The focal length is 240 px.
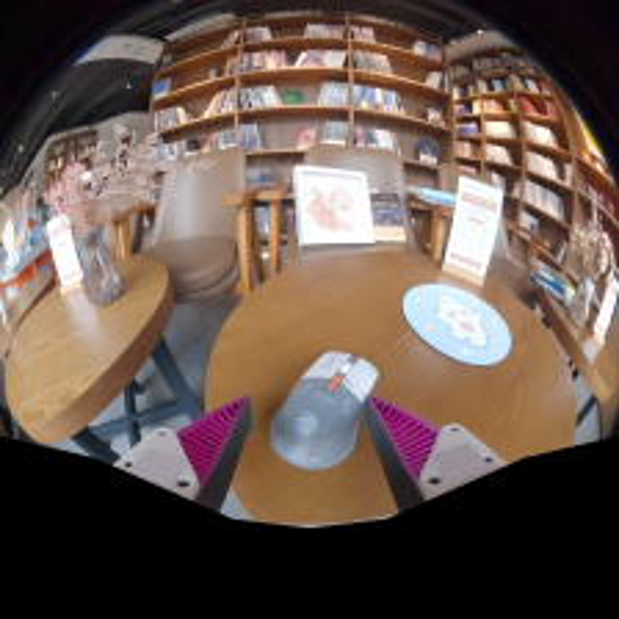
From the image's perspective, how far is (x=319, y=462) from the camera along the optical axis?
6.05 inches

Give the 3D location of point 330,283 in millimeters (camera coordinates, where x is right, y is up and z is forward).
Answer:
(35, 43, 409)

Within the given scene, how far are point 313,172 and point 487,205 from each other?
1.940 feet

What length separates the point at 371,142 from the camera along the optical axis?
146.0 cm

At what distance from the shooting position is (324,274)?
43.3 centimetres

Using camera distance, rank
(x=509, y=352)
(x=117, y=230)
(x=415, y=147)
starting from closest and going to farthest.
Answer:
(x=509, y=352), (x=117, y=230), (x=415, y=147)

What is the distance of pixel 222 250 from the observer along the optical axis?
80.4 centimetres

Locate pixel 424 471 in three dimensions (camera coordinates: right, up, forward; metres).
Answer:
(0.044, -0.062, 0.068)

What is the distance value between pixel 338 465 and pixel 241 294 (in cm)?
76.2

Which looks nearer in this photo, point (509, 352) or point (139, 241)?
point (509, 352)

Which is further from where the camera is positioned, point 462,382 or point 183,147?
point 183,147

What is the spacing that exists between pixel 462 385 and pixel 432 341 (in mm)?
77

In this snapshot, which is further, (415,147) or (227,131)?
(415,147)

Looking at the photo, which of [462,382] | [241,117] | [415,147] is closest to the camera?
[462,382]

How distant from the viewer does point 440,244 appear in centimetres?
75.3

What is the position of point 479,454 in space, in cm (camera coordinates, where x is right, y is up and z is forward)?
(7.1, -6.1, 6.6)

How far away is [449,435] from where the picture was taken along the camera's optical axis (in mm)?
90

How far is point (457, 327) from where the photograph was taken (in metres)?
0.310

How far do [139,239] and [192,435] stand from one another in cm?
131.3

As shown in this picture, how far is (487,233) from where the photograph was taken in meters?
0.377

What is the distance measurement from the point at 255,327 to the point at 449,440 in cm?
26.5

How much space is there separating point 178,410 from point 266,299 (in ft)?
1.737

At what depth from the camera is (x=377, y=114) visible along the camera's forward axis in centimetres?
135.6
